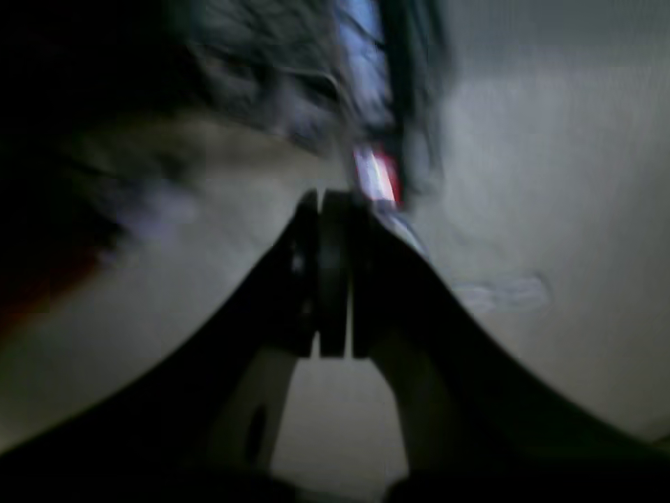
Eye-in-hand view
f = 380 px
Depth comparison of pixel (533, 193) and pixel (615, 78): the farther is pixel (533, 193).
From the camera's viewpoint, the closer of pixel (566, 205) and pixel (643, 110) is pixel (643, 110).
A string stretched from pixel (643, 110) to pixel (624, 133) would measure 1.1 centimetres.
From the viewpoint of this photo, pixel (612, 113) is 16.1 centimetres away.
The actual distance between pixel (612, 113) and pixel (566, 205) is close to 4.3 centimetres.
